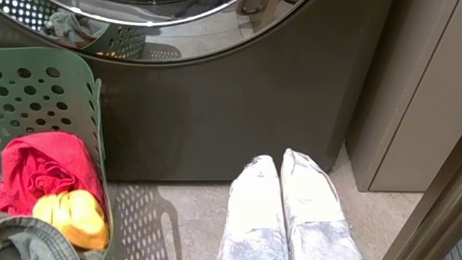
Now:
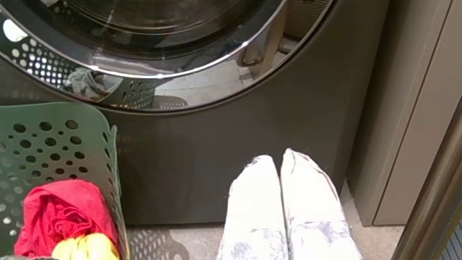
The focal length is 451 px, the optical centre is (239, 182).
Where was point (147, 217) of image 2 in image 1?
[134, 172]
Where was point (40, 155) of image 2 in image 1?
[18, 103]
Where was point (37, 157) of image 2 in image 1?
[15, 106]
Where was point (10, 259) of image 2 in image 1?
out of view
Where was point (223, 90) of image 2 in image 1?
[220, 40]
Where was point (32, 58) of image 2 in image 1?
out of view
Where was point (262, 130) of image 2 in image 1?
[261, 87]
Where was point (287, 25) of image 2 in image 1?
out of view
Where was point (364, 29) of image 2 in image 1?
out of view
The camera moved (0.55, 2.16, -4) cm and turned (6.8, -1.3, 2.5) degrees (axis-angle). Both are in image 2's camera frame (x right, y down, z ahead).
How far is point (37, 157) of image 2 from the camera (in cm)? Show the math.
Same point in image 1: (15, 106)
Lens distortion: small
With the camera's turn undone = (15, 106) rotated by (-6.8, 1.3, -2.5) degrees = (28, 170)
Shift in y = 170 - 157 = 13 px
Pixels from centre = 170 - 182 = -12 px
Depth = (focal length * move down - pixels from centre * move ahead) / shift = (451 * 2.16 - (-12) * (-4)) / 13 = (974.16 - 48) / 13 = 926.16 / 13 = 71.2 cm
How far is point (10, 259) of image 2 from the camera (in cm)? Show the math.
Same point in image 1: out of view, so can't triangulate
Estimated depth ~ 63.5 cm
